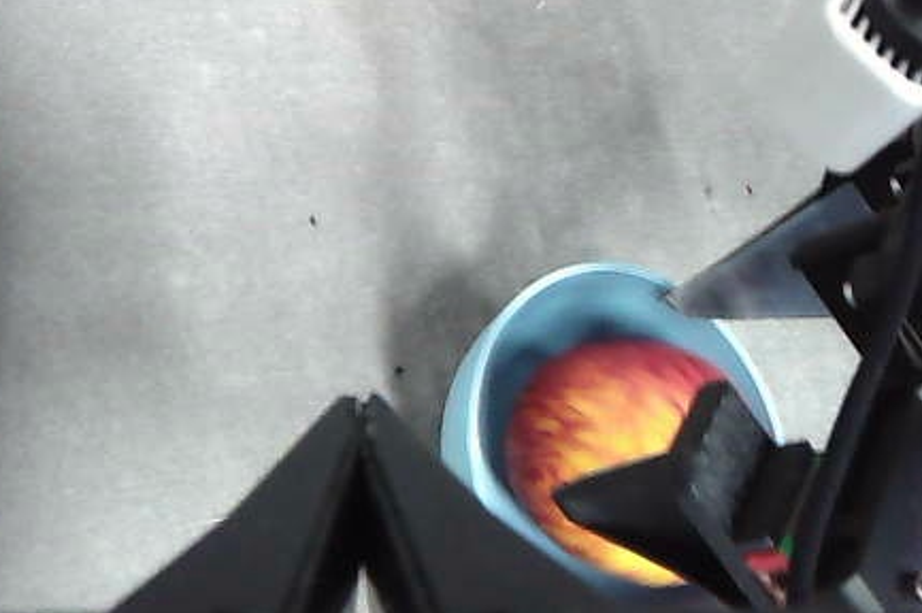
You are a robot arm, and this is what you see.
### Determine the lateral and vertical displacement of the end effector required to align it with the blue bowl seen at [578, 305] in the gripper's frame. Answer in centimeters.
The alignment correction needed for the blue bowl seen at [578, 305] in the gripper's own frame is 7.1 centimetres to the right and 6.4 centimetres down.

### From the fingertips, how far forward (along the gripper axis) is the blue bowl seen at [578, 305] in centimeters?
Along the tool axis, the blue bowl sits beyond the tool tip by 18.6 centimetres.

